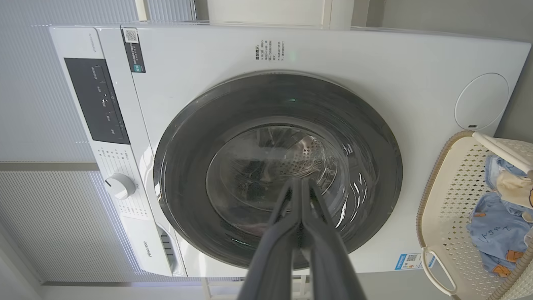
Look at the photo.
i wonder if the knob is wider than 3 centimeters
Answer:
yes
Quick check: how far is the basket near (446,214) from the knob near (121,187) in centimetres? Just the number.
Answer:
67.4
